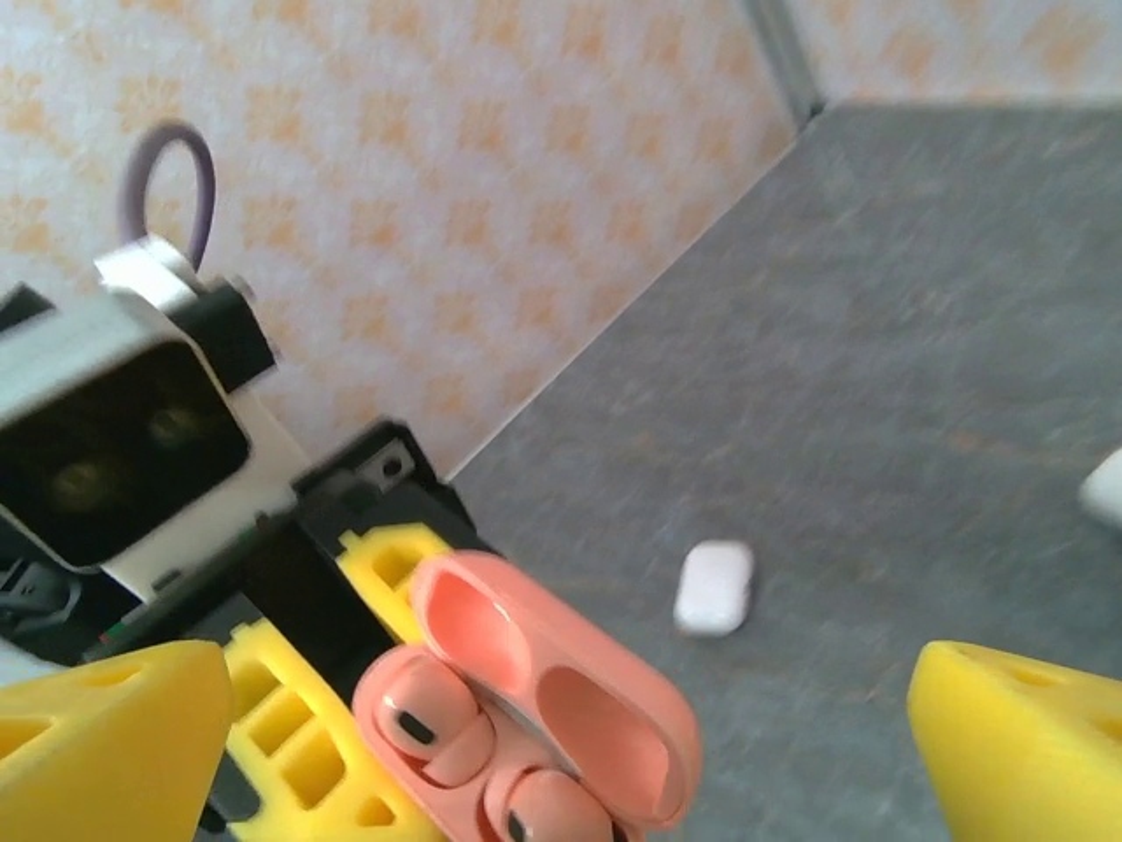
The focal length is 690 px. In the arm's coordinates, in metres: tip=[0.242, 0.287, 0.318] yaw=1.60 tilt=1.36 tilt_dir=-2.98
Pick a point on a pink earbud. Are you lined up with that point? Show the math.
Pink earbud: at (551, 807)
Where the gripper would land, going straight down: (621, 713)
Gap right in the image ≈ -0.017 m
Gap up in the image ≈ -0.008 m
Image right, in the arm's axes = (cos(yaw), sin(yaw)) = (cos(1.60), sin(1.60)) = (-0.029, 1.000)
Image up, in the arm's axes = (-sin(yaw), cos(yaw)) = (-1.000, -0.029)
Move = gap right · image right + gap up · image up = -0.017 · (-0.029, 1.000) + (-0.008) · (-1.000, -0.029) = (0.008, -0.017) m
Goal = tip + move = (0.242, 0.287) + (0.008, -0.017) = (0.250, 0.270) m
Length of the move = √(0.008² + (-0.017)²) = 0.019 m
Lined up (within 0.02 m)? 0.019 < 0.02, so yes
